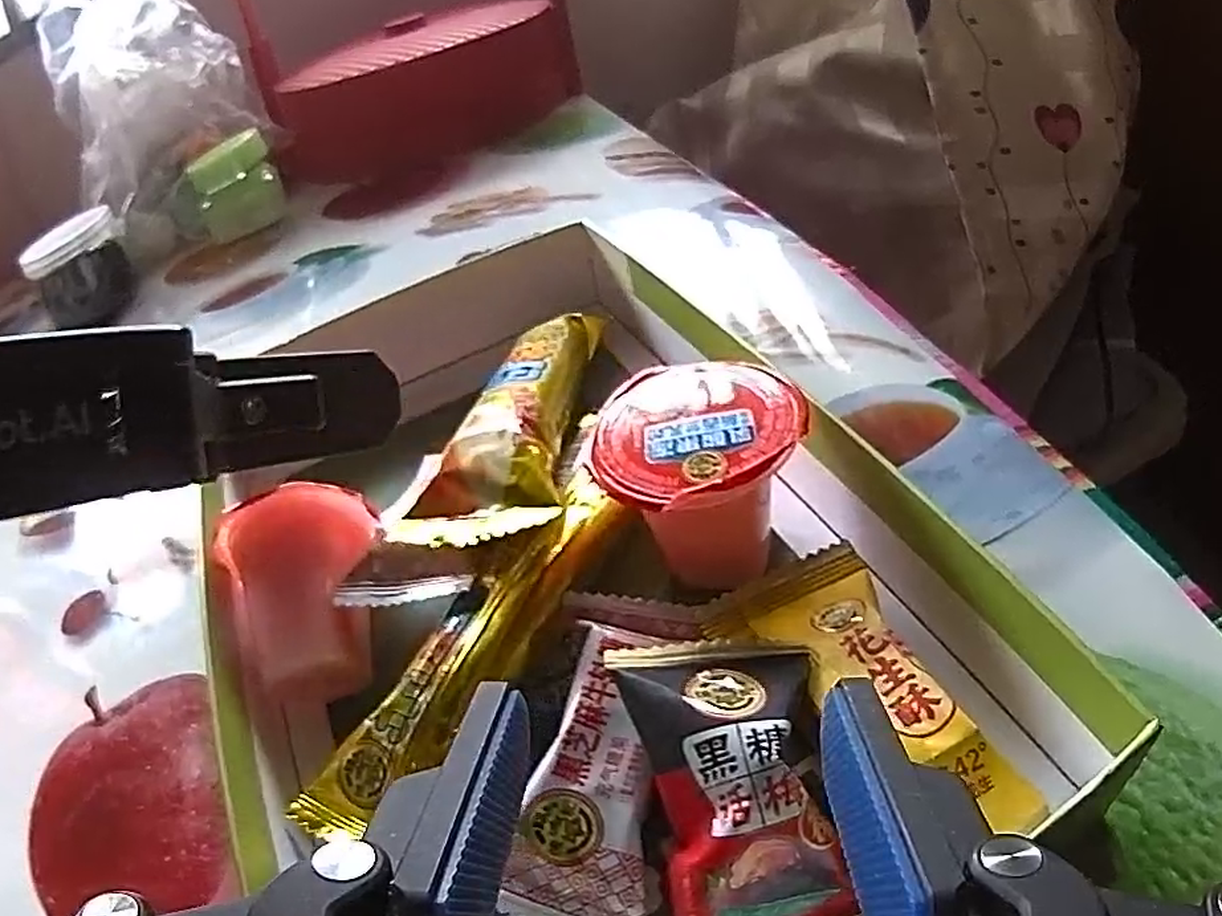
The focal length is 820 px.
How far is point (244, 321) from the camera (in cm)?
35.7
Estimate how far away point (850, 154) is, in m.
0.610
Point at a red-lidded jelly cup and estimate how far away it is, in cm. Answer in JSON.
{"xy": [688, 446], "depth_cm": 16.7}
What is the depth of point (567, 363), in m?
0.229
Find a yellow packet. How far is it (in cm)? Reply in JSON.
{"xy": [821, 602], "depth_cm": 17.0}
